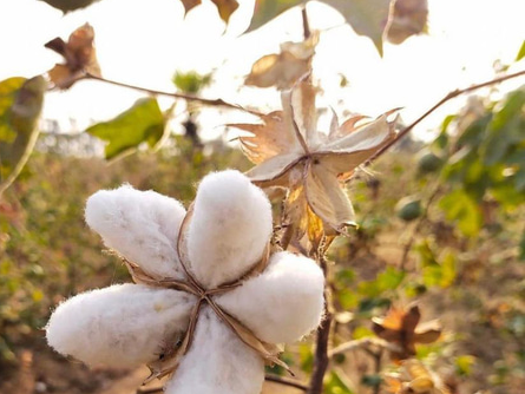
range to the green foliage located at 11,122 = 383 millimeters
